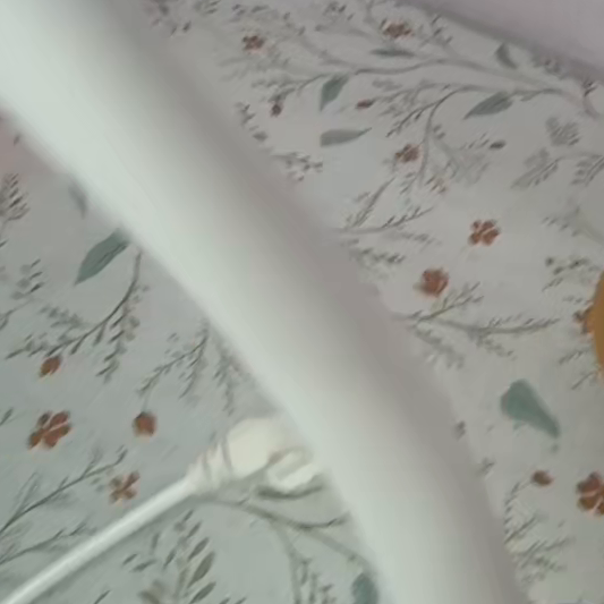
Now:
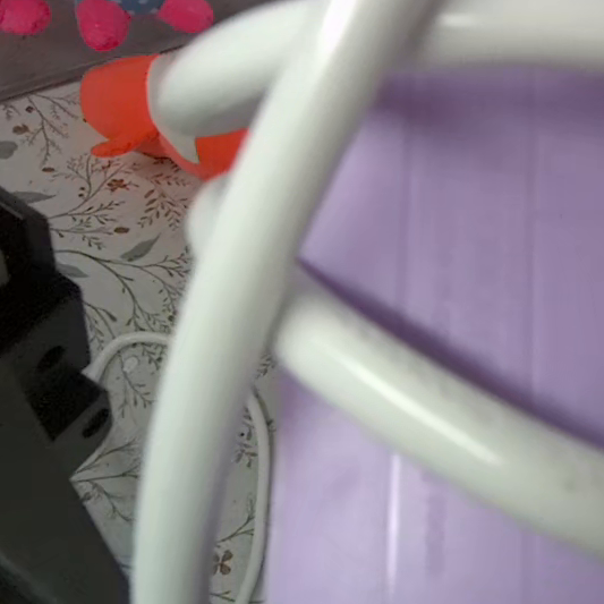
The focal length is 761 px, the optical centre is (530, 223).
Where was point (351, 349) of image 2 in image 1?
moved
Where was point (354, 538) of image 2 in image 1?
out of view
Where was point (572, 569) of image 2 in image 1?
out of view
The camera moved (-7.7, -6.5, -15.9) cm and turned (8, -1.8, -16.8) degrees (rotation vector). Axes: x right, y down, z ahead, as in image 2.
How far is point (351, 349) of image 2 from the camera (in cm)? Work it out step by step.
Same point in image 1: it moved, so can't triangulate
Estimated depth ≈ 7.0 cm
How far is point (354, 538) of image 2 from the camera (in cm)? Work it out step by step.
Same point in image 1: out of view, so can't triangulate
Estimated depth ≈ 7.2 cm
